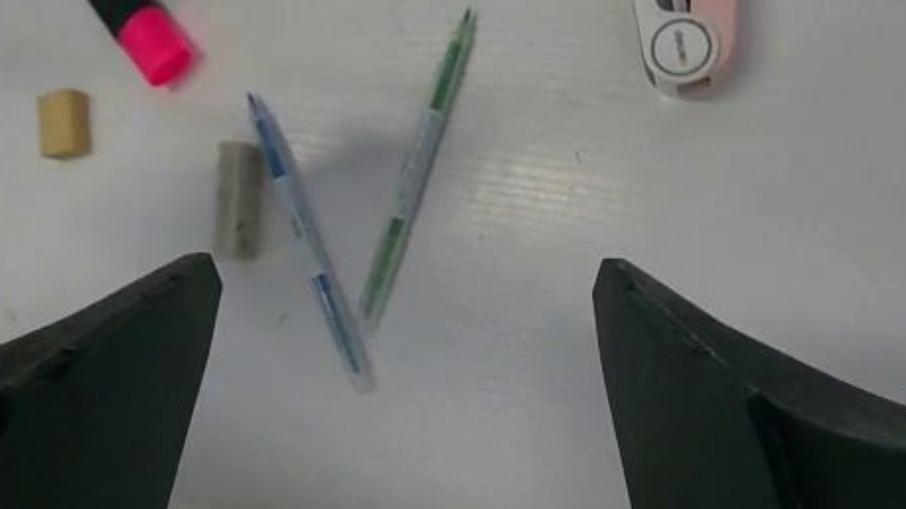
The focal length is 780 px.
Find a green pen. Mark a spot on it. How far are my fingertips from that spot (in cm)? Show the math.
Where the fingertips would meet: pixel (401, 277), depth ~ 14.9 cm
Green pen: pixel (417, 168), depth ~ 32.9 cm
Ahead = object depth - fingertip depth = 32.9 - 14.9 = 18.0 cm
Right of the fingertips ~ 0.0 cm
Down from the fingertips ~ -2.3 cm
Total distance = sqrt(ahead**2 + right**2 + down**2) = sqrt(18.0**2 + 0.0**2 + (-2.3)**2) = 18.1 cm
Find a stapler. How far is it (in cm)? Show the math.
Position in the image: (683, 0)
Edges: (630, 3), (735, 3)
Size in the image = 735 - 630 = 105 px
Real size ~ 3.6 cm
Depth = focal length * real size / size in the image = 780 * 3.6 / 105 = 26.7 cm
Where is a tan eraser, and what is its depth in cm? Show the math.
Position in the image: (62, 109)
Edges: (61, 89), (65, 158)
Size in the image = sqrt((65 - 61)**2 + (158 - 89)**2) = 69 px
Real size ~ 3.5 cm
Depth = focal length * real size / size in the image = 780 * 3.5 / 69 = 39.6 cm
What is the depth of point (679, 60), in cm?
27.4
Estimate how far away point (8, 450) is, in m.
0.08
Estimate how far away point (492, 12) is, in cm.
32.8
